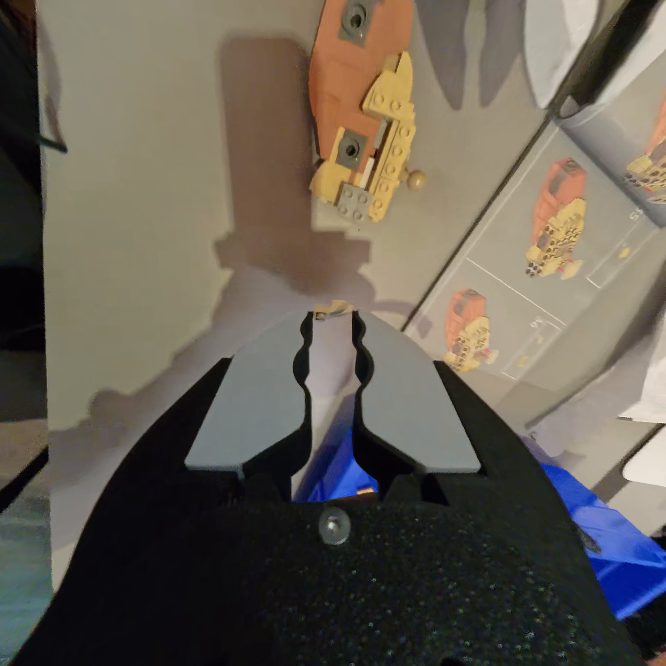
What's the depth of the surface at 612,46 in this frame in centimeters? Digits only.

9.5

How far apart are the surface at 529,32 and the surface at 370,44 in real space, point to point in centimeters? Digits only.

7.0

I need to know which is nearer the camera, the surface at 22,522 or the surface at 655,608.

surface at 655,608

ok so the surface at 529,32 and the surface at 126,171, which one is further away from the camera in this shot

surface at 126,171

If you measured from the camera, would the surface at 370,44 or the surface at 389,272 be closer?

surface at 370,44

Work out how far the surface at 612,46 is from the surface at 126,171. (Unit: centimeters) Digits only.

22.0

